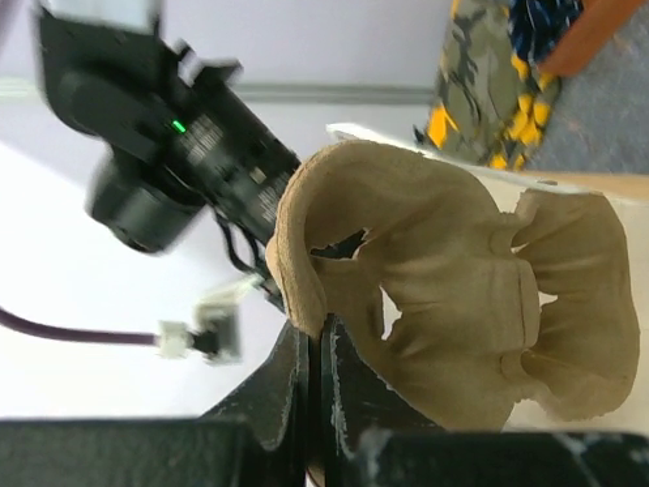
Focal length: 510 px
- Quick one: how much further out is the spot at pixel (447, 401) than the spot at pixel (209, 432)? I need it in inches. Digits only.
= 5.5
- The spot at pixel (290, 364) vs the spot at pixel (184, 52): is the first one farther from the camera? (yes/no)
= No.
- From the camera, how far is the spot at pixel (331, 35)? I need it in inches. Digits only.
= 33.8
